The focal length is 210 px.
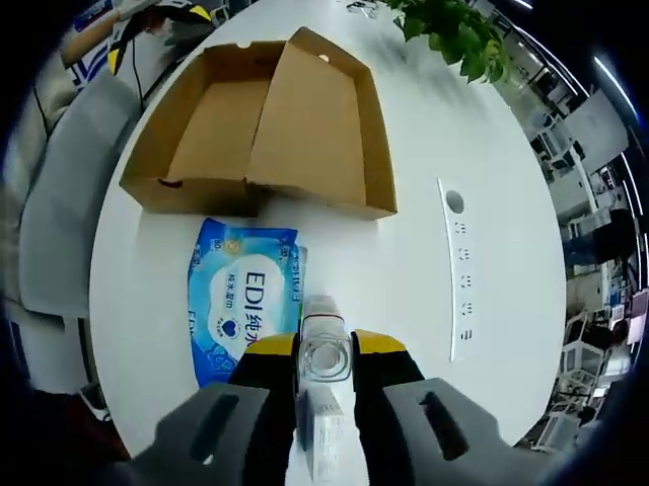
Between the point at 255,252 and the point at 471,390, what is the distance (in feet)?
1.283

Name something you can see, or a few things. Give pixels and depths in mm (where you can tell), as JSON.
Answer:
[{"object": "lid", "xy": [217, 127], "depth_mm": 268}, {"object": "clear bottle", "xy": [325, 354]}, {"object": "tabletop", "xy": [426, 334], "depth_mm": 239}, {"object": "socket strip", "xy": [458, 268], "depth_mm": 270}, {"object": "blue soft pack", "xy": [243, 299], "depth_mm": 188}, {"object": "tray", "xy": [320, 122], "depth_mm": 236}]

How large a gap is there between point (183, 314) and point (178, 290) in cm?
3.0

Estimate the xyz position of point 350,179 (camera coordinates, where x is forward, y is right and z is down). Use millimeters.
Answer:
(257, 31, -74)

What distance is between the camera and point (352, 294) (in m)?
0.239

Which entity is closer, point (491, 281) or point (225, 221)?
point (225, 221)

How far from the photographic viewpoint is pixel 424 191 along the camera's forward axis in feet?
0.963

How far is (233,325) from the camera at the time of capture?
0.589ft

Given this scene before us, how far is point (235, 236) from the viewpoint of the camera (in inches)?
7.77

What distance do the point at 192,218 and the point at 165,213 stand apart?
4.3 centimetres

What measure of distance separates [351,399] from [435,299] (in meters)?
0.170

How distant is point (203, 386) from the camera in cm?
14.9

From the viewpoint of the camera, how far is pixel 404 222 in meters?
0.274

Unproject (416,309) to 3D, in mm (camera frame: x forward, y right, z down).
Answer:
(246, 116, 90)

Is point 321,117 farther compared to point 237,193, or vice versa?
point 321,117

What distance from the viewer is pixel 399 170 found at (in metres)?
0.296

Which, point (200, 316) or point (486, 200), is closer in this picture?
point (200, 316)

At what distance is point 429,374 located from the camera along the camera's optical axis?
0.738 feet
